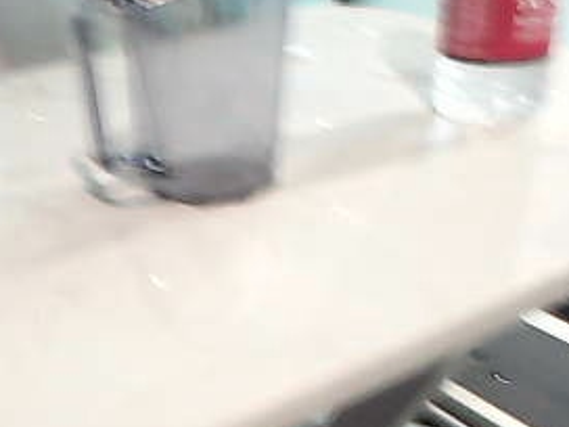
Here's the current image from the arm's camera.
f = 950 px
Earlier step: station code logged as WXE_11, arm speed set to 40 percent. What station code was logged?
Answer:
The station code logged was WXE_11.
What's the spatial distance between the point at 436,264 and the mug at 195,78?
Answer:
about 136 millimetres
From the camera's point of view, is the point at 59,367 or the point at 174,7 farther away?
Answer:
the point at 174,7
Depth of the mug at 195,78 from the viewer?
Answer:
about 431 millimetres
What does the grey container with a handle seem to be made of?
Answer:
Translucent plastic, perhaps glass
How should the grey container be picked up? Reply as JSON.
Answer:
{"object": "grey container", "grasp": "handle or sides", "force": "gentle", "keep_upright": true}
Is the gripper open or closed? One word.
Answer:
Unclear
